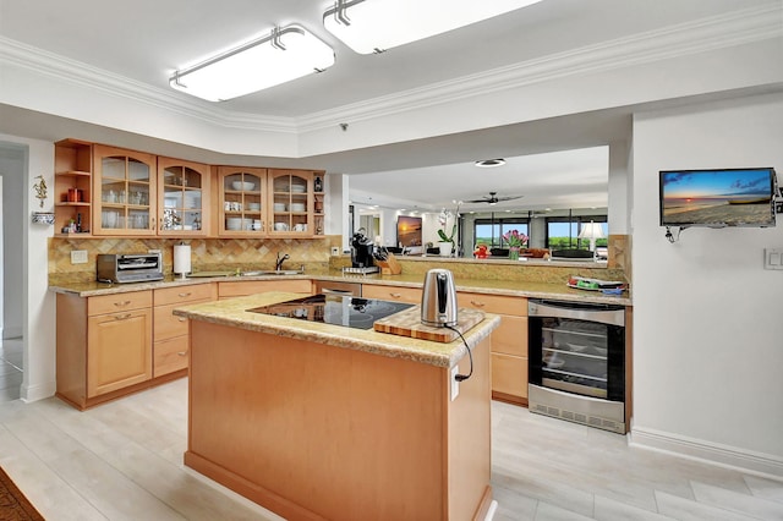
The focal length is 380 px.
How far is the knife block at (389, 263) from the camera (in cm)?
410.9
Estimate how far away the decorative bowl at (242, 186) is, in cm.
407.8
